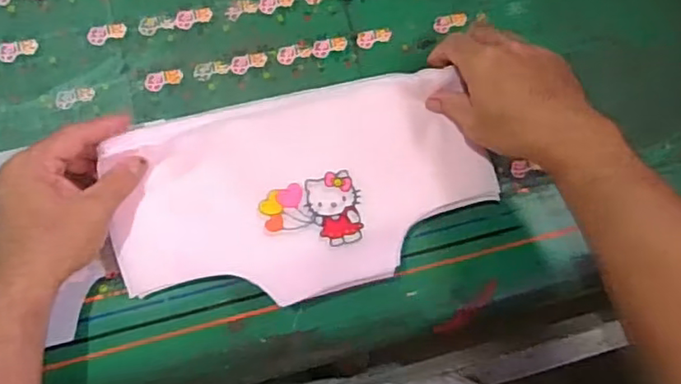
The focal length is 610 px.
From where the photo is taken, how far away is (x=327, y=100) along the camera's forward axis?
0.533m

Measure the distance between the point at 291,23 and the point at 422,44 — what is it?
12.6 centimetres

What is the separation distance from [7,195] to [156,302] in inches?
5.89

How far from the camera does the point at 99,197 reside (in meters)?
0.458

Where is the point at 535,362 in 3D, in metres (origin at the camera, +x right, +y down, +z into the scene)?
(0.189, 0.165, 0.587)

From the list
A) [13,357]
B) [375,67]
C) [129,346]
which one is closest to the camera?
[13,357]

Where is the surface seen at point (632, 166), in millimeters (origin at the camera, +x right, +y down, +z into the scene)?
(214, -19, 443)

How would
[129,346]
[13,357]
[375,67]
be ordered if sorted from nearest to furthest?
[13,357] → [129,346] → [375,67]

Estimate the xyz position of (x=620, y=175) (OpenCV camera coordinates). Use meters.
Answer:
(0.202, -0.012, 0.437)

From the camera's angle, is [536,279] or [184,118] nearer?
[184,118]

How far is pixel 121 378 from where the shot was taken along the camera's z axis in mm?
509

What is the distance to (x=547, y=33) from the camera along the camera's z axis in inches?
23.23

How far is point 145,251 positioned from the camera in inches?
19.86

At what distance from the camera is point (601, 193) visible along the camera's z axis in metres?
0.441

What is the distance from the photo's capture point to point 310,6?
1.859ft

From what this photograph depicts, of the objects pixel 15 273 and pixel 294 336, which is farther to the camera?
pixel 294 336

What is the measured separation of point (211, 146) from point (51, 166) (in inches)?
4.96

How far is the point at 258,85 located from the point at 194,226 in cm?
14.2

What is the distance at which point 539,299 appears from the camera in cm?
58.7

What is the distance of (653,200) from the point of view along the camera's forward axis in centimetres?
42.6

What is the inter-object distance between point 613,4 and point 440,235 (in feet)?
0.955

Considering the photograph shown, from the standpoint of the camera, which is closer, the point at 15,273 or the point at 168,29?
the point at 15,273

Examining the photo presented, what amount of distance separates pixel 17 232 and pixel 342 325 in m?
0.276
